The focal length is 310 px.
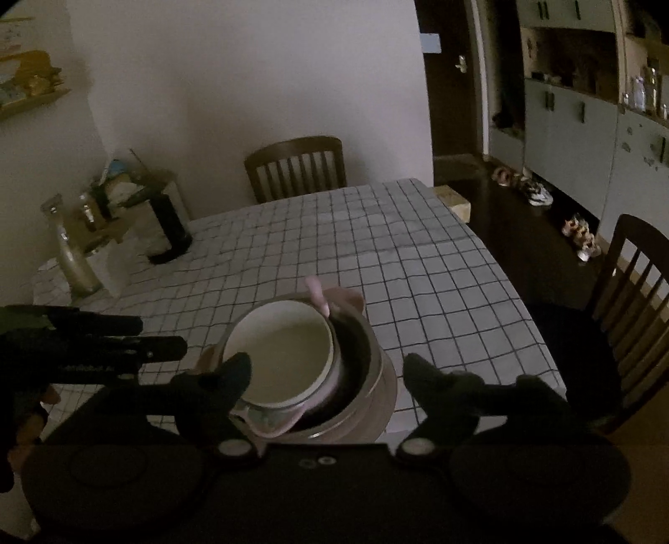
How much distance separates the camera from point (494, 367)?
0.347 metres

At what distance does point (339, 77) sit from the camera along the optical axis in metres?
1.145

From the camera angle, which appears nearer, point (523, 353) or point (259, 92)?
point (523, 353)

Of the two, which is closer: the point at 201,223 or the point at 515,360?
the point at 515,360

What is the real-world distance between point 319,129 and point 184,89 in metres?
0.669

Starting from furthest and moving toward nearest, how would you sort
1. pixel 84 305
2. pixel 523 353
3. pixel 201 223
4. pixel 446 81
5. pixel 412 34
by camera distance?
pixel 446 81 → pixel 412 34 → pixel 201 223 → pixel 84 305 → pixel 523 353

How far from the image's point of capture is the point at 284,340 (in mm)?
296

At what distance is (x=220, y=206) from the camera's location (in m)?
1.490

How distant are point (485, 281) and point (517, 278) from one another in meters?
1.271

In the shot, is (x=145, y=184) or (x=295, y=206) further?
(x=145, y=184)

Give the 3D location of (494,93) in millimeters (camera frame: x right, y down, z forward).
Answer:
(1612, -1870, 2293)

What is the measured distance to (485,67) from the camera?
7.079 feet

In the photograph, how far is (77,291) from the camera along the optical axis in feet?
2.184

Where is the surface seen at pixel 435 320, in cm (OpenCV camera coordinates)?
(15.4, 5.1, 43.0)

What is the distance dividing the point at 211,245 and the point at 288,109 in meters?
0.858

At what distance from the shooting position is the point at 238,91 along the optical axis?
45.22 inches

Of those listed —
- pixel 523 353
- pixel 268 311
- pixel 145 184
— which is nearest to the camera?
pixel 268 311

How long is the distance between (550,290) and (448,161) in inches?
76.64

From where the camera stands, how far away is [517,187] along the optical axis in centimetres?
219.2

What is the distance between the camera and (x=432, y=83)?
2469 mm

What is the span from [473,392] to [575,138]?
2353mm

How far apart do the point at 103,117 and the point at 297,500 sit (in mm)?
1777

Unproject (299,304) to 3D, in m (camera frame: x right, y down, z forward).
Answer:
(-0.030, 0.019, 0.312)
